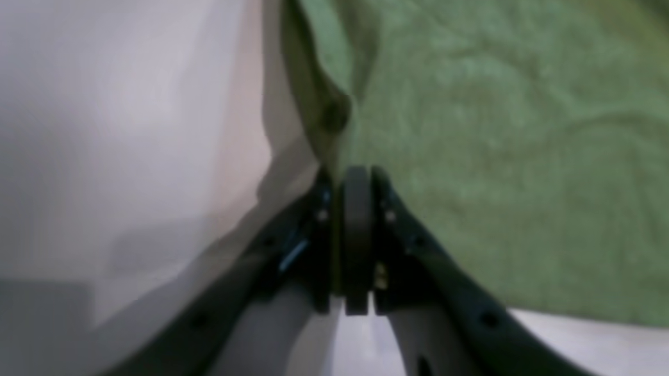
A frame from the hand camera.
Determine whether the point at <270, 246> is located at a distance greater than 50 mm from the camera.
yes
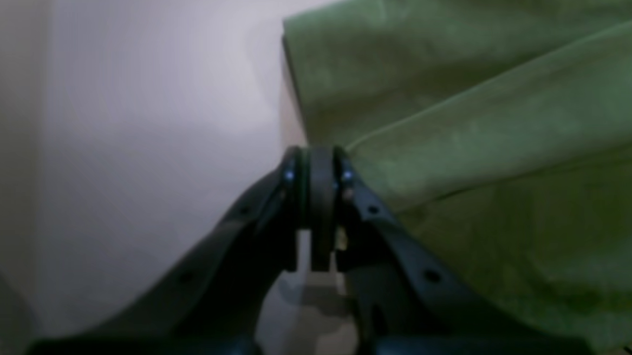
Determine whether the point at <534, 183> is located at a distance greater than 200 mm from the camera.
no
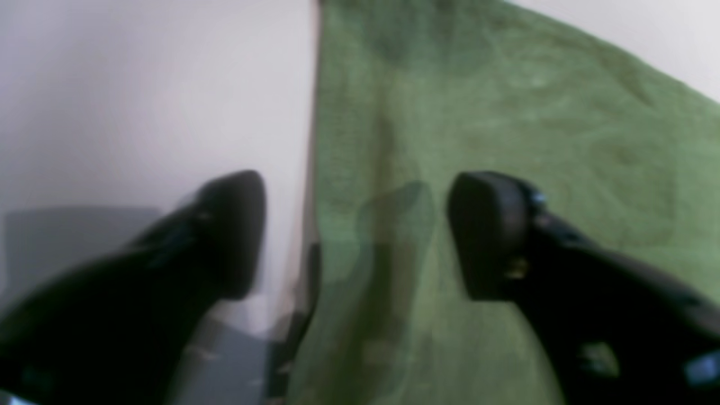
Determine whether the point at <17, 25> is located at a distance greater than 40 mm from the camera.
yes
